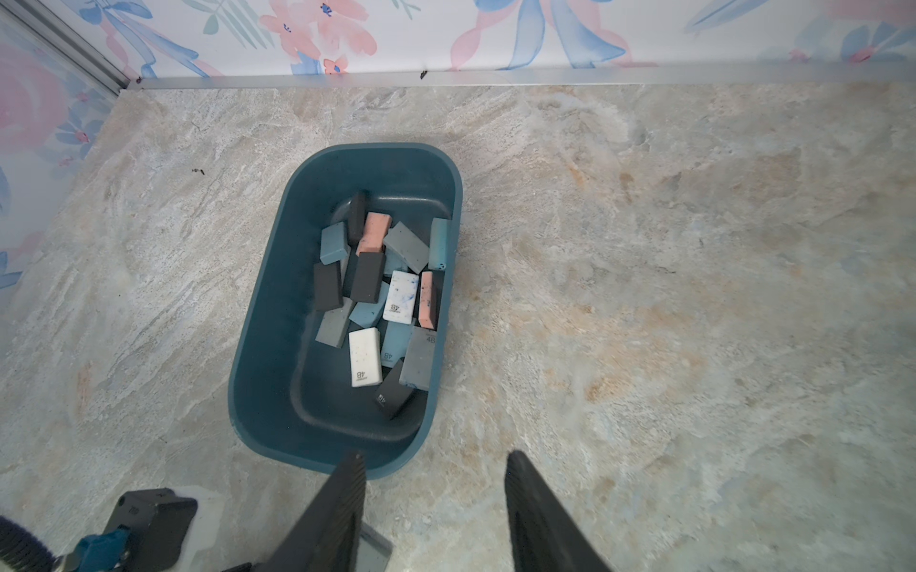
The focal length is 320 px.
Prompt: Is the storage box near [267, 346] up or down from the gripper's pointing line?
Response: down

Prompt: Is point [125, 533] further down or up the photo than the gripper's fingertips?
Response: down

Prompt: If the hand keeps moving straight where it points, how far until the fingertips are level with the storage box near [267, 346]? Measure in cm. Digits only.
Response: 16.1

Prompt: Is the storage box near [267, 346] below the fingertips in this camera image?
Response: no

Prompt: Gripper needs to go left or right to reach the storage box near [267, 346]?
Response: left

